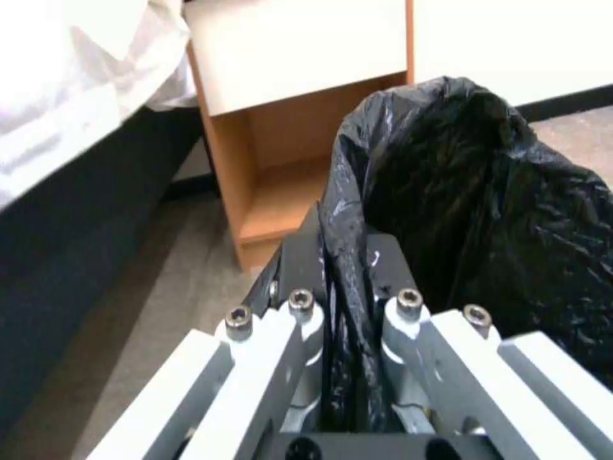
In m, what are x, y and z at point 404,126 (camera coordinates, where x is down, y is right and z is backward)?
(-0.040, 0.053, -0.164)

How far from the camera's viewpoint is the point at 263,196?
2.737 ft

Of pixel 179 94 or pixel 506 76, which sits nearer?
pixel 179 94

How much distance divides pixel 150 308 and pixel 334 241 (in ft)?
2.330

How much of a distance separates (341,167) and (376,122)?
34mm

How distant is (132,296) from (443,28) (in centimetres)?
99.5

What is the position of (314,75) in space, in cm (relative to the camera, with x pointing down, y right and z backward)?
(-20.5, 1.7, -55.9)

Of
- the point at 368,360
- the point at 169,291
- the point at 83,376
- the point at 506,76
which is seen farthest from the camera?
the point at 506,76

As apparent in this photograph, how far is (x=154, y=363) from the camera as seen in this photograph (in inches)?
23.36

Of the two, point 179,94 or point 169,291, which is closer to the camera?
point 179,94

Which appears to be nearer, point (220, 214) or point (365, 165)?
point (365, 165)

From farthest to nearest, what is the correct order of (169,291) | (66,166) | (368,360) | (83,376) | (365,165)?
(169,291) → (83,376) → (66,166) → (365,165) → (368,360)

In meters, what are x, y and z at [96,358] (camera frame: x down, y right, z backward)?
(0.202, -0.428, -0.627)

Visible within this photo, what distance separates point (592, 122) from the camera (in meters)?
0.907

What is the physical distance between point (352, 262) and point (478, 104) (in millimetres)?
125

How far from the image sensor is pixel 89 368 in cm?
61.4

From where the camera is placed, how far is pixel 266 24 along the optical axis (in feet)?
1.721

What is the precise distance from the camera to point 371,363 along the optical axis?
0.306 ft

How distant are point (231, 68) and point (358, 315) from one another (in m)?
0.534

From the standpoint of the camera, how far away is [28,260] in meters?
0.319

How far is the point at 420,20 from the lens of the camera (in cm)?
87.0

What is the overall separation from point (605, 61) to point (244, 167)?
1081 millimetres

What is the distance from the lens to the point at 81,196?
39.8 cm
